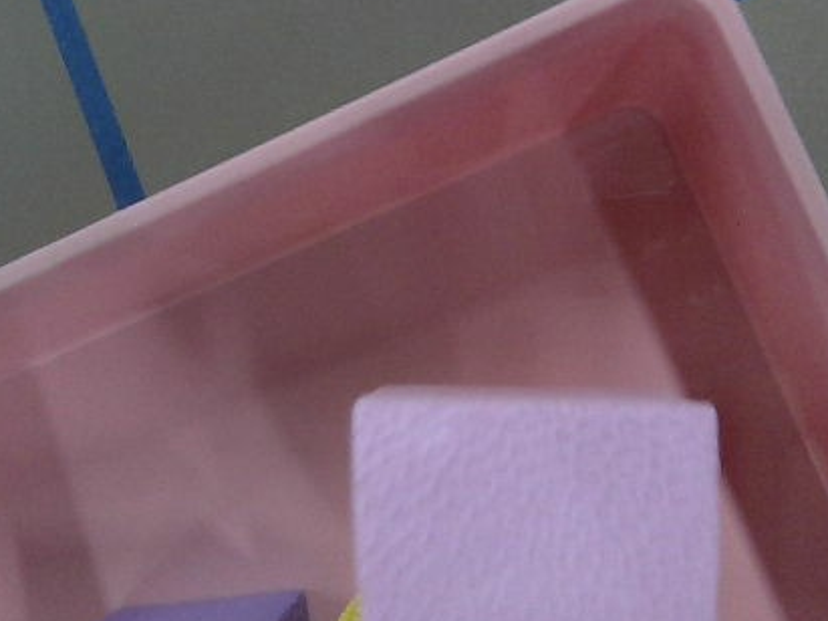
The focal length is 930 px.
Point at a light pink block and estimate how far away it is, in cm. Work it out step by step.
Position in the image: (532, 529)
Edge pixels: (357, 525), (718, 525)
Apparent size = 718 - 357 = 361 px
True size ≈ 5.3 cm
Distance from the camera = focal length × true size / apparent size = 930 × 5.3 / 361 = 13.7 cm
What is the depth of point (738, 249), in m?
0.239
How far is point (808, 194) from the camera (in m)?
0.149
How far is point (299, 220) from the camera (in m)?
0.236
